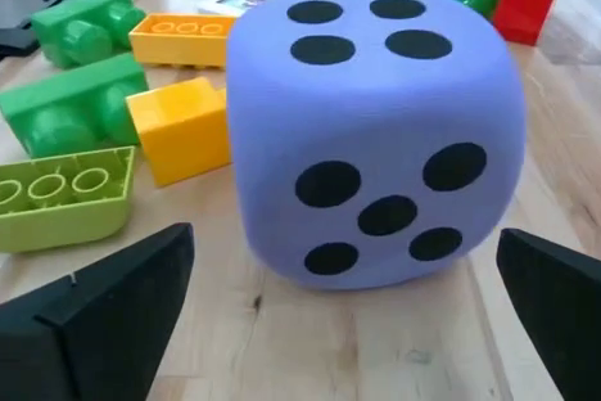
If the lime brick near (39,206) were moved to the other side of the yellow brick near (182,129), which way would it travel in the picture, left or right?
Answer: right
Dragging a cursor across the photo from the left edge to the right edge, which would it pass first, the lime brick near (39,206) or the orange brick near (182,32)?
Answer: the lime brick
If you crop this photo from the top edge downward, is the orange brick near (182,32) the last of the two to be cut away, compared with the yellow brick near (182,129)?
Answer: no
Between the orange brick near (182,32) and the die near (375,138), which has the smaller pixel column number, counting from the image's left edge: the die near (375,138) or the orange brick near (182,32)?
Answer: the orange brick
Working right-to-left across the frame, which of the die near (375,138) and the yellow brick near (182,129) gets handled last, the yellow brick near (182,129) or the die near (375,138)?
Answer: the yellow brick
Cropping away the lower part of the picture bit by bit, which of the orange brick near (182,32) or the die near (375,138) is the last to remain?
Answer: the orange brick
